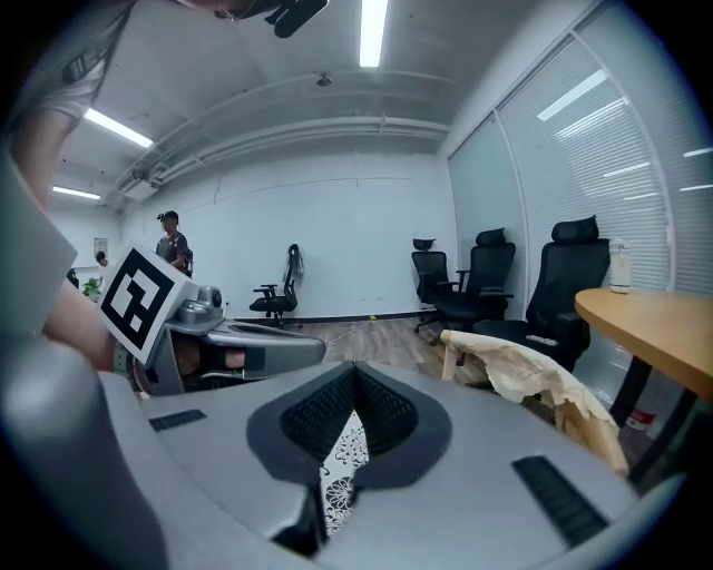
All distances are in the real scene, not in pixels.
**Distance from point [293, 156] to point [272, 245]? Tell me briefly.**
Approximately 1.45 m.

**Compare the depth of point [439, 224] and point [474, 219]. Which is farther? Answer in a sentence.**
The more distant is point [439, 224].

**Give me the depth of point [393, 185]. Tell me briefly.**
Looks like 2.23 m.

**What is the distance between the camera and point [404, 137]? Tell me briefly.**
About 2.16 m.

**What is the true 3D distance from point [393, 185] to point [474, 219]? Tell me briefly.**
About 1.21 m apart.

**point [272, 245] further than 3 m from cam
(yes/no)**
No.

**dist point [404, 137] to point [227, 311]? Tell me briefly.**
Just about 4.06 m.

**Report the depth value at point [293, 156]. Tell me briefly.**
Maybe 2.17 m.

